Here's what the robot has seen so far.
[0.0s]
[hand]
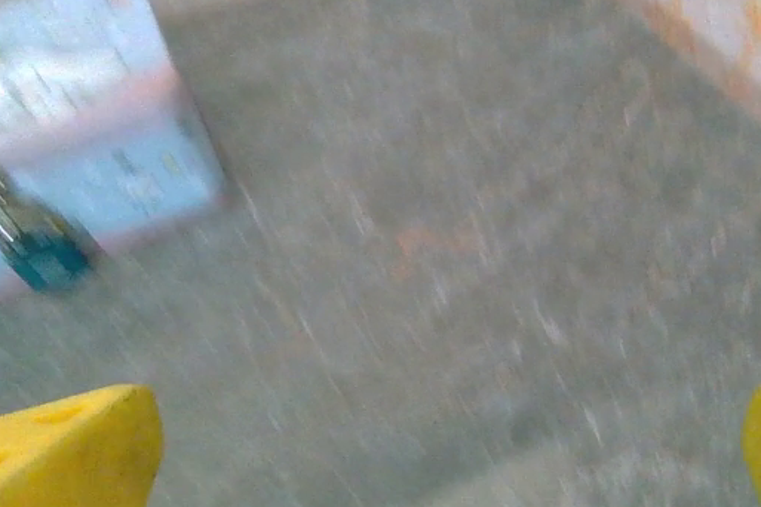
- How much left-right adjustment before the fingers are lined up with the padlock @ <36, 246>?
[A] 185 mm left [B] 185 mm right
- A
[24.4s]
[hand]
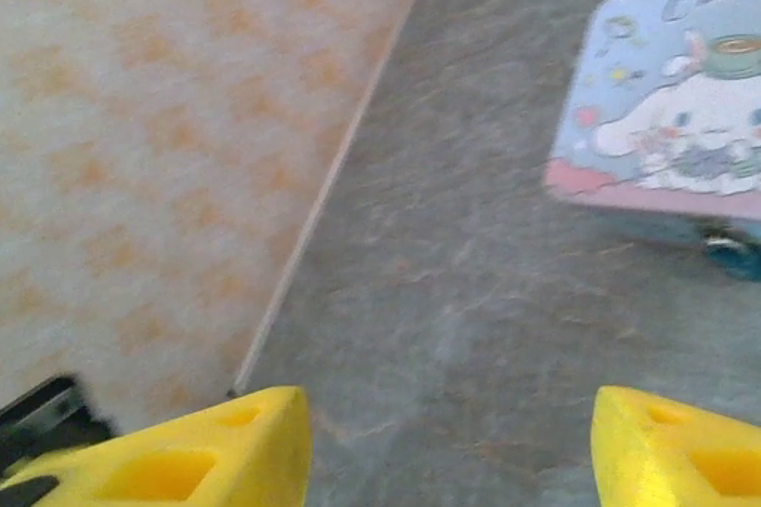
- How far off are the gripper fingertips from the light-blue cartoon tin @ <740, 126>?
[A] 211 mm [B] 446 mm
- A
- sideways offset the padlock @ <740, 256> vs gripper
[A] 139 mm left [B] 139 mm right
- B
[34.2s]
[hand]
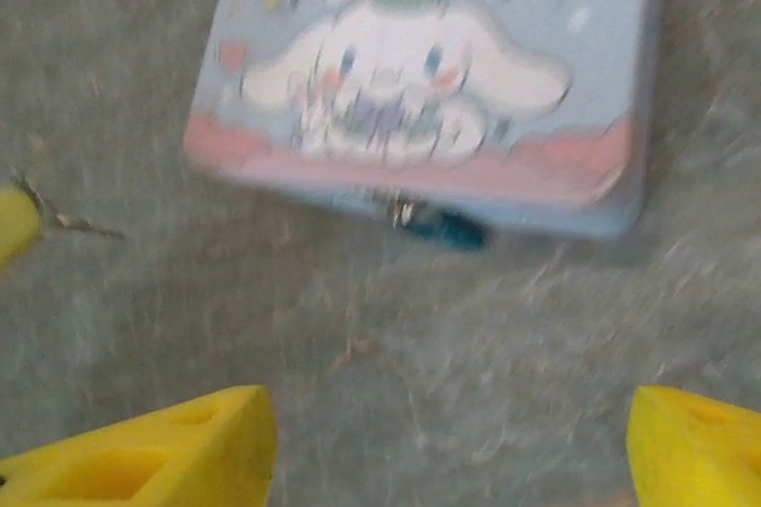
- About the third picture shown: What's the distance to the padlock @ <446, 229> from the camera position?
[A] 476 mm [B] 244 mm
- B
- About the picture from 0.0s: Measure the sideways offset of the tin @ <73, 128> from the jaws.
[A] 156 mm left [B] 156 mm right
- A
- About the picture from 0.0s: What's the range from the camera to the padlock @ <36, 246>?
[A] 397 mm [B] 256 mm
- B
